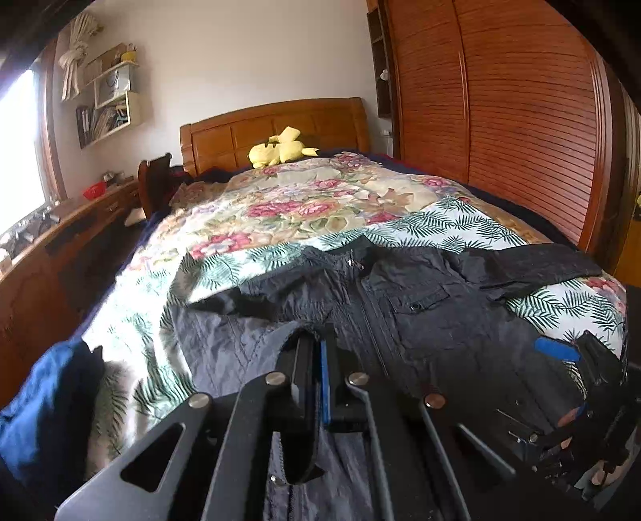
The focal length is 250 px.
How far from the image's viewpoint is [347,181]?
3.988 feet

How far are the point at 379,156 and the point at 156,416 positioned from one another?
1813mm

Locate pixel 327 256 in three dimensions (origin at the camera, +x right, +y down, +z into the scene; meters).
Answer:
(0.020, -0.022, 0.559)

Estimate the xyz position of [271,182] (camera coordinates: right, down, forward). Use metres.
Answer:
(-0.275, -0.483, 1.350)

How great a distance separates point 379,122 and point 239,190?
4.448ft

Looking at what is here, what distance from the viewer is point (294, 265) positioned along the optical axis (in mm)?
534

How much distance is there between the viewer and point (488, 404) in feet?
0.708

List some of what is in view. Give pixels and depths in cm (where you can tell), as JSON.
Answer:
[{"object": "wooden desk", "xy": [60, 241]}, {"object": "yellow plush toy", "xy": [281, 152], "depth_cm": 151.9}, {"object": "wooden headboard", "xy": [277, 124], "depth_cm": 158.8}, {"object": "blue garment", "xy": [40, 409]}, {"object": "wardrobe", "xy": [501, 120], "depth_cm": 64.6}]

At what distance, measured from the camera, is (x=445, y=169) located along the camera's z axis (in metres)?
1.132

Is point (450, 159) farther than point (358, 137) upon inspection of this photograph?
No

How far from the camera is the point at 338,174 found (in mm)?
1345

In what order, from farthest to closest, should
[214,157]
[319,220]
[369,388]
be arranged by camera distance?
[214,157] > [319,220] > [369,388]

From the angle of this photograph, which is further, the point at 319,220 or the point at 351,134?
the point at 351,134

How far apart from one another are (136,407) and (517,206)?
1.117 metres

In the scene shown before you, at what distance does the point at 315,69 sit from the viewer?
1.473m

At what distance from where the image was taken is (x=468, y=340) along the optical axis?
314 millimetres

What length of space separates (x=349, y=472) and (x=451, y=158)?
4.408ft

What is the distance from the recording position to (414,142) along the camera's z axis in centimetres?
135.7
